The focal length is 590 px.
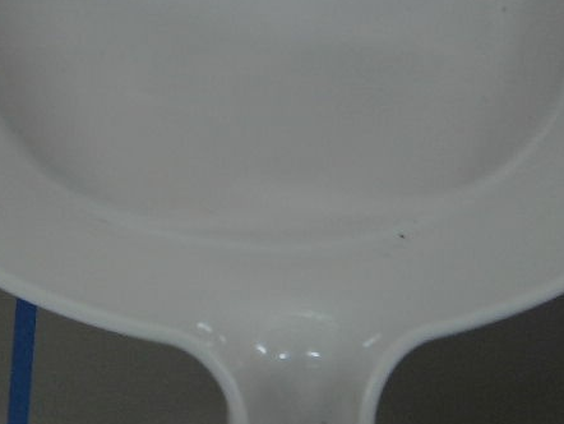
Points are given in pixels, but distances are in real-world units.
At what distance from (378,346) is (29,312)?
196 millimetres

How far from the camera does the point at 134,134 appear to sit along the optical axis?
6.88 inches

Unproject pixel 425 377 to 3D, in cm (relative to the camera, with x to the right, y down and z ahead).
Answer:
(6.6, 7.6, 28.1)

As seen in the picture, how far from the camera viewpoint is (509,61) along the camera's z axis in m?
0.183

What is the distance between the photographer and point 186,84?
0.175 metres

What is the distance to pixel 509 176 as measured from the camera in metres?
0.181

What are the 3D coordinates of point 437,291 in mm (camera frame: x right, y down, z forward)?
(39, 20, 152)

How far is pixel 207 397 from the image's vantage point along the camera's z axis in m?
0.279

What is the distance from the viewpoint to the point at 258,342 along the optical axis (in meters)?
0.142

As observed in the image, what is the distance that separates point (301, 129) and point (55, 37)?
0.078 m

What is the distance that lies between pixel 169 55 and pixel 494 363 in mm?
205

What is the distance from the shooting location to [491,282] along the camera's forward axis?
0.150m

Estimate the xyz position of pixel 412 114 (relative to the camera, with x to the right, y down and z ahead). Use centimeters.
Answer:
(4.0, -3.0, 18.2)

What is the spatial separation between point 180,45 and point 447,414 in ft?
0.683

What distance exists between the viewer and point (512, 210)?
6.73 inches

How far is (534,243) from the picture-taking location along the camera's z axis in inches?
6.18

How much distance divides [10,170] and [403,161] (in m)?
0.115

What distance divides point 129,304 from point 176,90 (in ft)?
0.223
